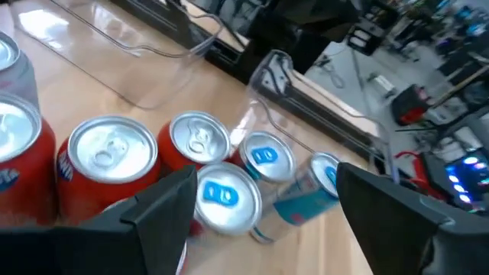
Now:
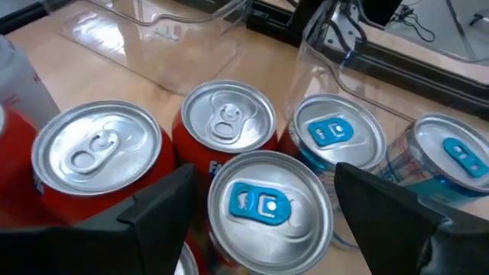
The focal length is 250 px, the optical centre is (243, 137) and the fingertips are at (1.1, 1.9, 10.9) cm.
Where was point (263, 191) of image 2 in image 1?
[223, 187]
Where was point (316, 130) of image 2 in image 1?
[256, 153]
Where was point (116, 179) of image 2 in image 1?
[125, 174]
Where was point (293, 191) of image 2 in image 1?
[240, 189]
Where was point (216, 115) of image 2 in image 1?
[192, 136]
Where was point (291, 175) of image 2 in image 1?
[240, 180]
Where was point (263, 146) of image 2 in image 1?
[223, 160]
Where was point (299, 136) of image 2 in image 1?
[246, 156]
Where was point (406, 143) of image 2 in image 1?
[306, 168]
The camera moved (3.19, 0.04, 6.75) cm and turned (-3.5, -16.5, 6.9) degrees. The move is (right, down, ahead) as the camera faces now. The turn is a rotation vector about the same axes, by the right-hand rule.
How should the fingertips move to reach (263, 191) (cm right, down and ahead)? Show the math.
In image 1: (223, 187)
Lens distortion: small
Without the rotation = (223, 187) rotated by (3.5, 16.5, -6.9) degrees = (301, 170)
Parallax in x = 301 − 263 = 38 px
Pixels from centre = 301 − 243 = 58 px
Depth = (focal length × move right − pixels from centre × move ahead) / parallax = (250 × 3.19 − 58 × 6.75) / 38 = (797.5 − 391.5) / 38 = 406 / 38 = 10.7 cm
Right of the camera = (x − centre x) × depth / focal length = (263 − 243) × 10.7 / 250 = 0.9 cm
Down from the camera = (y − centre y) × depth / focal length = (191 − 137) × 10.7 / 250 = 2.3 cm
From the fingertips = (right, down, depth) − fingertips = (0.9, 2.3, 10.7) − (1.1, 1.9, 10.9) = (-0.2, 0.4, -0.2) cm
If I closed now, would that point be between the fingertips? yes
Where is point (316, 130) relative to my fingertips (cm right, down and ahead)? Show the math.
In image 1: (256, 153)
Lens distortion: small
Without the rotation = (256, 153) rotated by (3.5, 16.5, -6.9) degrees = (332, 132)
Parallax in x = 332 − 316 = 16 px
Pixels from centre = 332 − 243 = 89 px
Depth = (focal length × move right − pixels from centre × move ahead) / parallax = (250 × 3.19 − 89 × 6.75) / 16 = (797.5 − 600.75) / 16 = 196.75 / 16 = 12.3 cm
Right of the camera = (x − centre x) × depth / focal length = (316 − 243) × 12.3 / 250 = 3.6 cm
Down from the camera = (y − centre y) × depth / focal length = (130 − 137) × 12.3 / 250 = -0.3 cm
From the fingertips = (right, down, depth) − fingertips = (3.6, -0.3, 12.3) − (1.1, 1.9, 10.9) = (2.5, -2.2, 1.4) cm
If I closed now, would that point be between the fingertips? no
